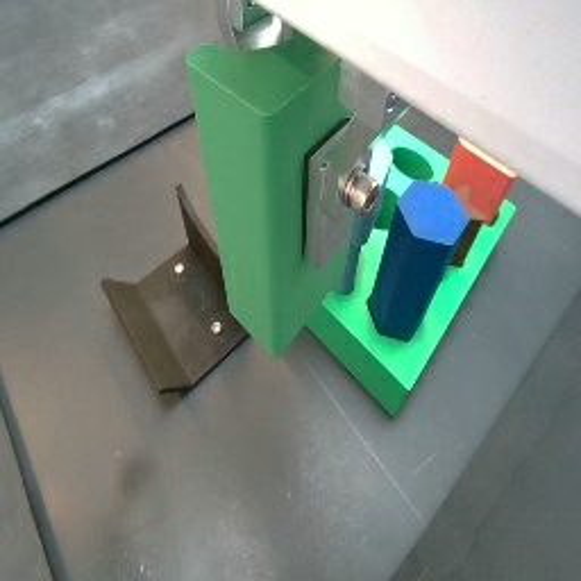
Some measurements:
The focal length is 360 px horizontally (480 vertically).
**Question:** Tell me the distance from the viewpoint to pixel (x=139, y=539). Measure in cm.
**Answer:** 29.2 cm

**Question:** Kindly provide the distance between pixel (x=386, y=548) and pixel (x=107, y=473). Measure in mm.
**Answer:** 247 mm

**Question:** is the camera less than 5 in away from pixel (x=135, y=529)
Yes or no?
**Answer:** no

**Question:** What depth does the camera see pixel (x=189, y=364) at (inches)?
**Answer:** 13.9 in

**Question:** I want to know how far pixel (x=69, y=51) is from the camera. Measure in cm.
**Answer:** 46.2 cm

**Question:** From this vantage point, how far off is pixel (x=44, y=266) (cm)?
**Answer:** 41.3 cm

